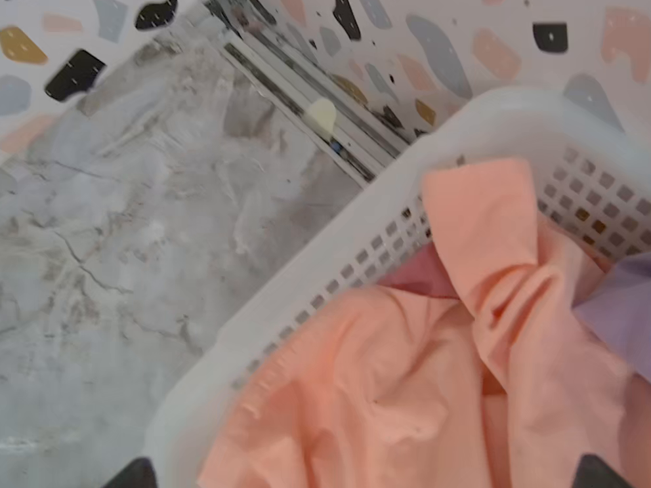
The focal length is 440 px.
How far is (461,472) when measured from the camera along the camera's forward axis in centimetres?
18.0

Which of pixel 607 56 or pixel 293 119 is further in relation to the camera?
pixel 293 119

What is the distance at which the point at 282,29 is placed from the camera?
45.9 cm

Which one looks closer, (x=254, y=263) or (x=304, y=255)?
(x=304, y=255)

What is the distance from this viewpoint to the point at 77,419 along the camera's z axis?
334 mm

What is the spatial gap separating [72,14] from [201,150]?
0.584 feet

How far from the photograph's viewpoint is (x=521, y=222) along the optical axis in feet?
0.639

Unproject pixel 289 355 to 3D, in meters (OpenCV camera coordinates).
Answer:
(-0.016, 0.049, 0.214)

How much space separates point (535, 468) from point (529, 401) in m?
0.021

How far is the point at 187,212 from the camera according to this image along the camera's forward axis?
0.371 metres

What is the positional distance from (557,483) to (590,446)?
20 millimetres

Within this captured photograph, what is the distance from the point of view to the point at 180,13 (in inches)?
18.78

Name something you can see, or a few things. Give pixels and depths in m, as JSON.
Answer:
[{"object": "white perforated plastic basket", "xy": [495, 126], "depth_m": 0.221}]

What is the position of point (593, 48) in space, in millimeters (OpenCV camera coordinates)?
(118, -80, 181)

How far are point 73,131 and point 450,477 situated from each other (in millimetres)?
426

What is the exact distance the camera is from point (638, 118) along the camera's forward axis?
7.27 inches

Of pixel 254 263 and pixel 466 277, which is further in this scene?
pixel 254 263

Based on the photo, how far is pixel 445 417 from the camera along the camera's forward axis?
0.198 metres
